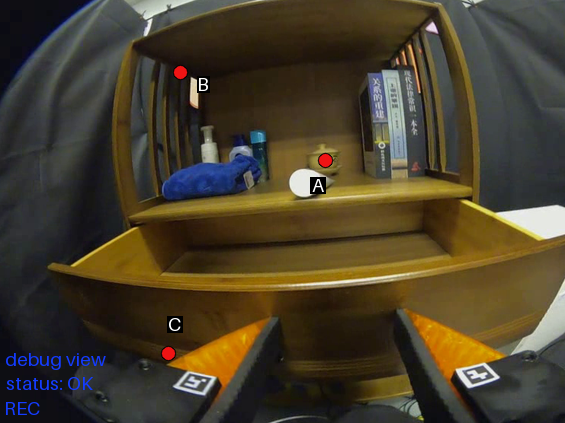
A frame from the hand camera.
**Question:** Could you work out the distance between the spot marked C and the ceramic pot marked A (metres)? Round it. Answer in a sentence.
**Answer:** I'd say 0.53 m.

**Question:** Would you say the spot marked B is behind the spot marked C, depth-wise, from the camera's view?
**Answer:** yep

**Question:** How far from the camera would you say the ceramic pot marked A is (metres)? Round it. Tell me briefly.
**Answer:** 0.57 m, roughly.

